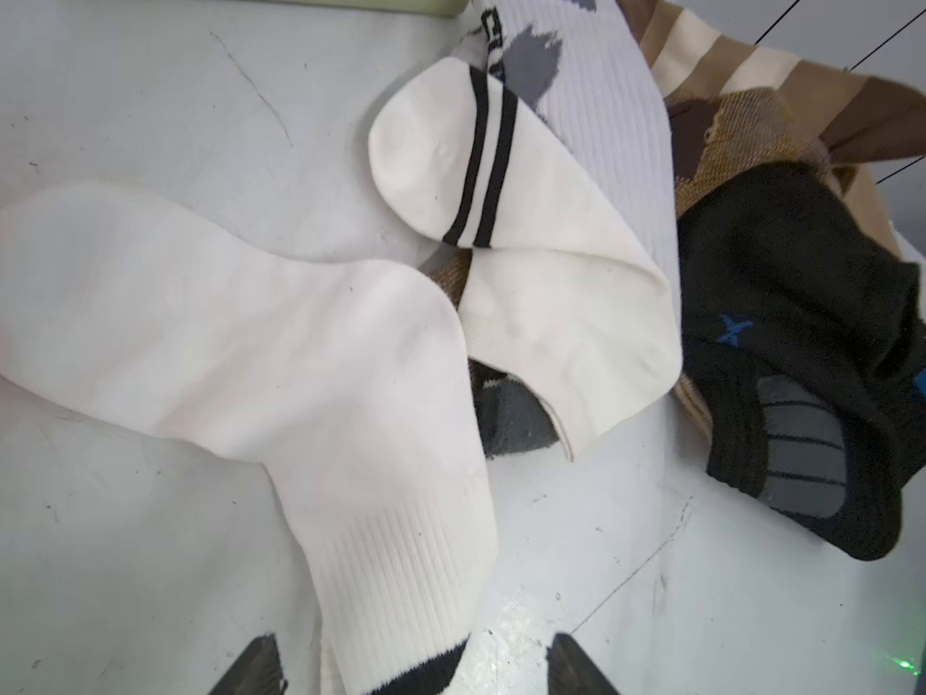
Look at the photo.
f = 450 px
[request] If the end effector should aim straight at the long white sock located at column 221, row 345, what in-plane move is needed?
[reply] 63 millimeters left / 32 millimeters up
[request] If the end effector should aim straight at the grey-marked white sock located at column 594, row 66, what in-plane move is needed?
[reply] 86 millimeters right / 121 millimeters up
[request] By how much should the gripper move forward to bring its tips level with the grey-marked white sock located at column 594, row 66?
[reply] 174 millimeters
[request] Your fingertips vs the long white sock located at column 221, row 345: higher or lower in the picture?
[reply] lower
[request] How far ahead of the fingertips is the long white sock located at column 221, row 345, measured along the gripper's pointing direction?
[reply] 89 millimeters
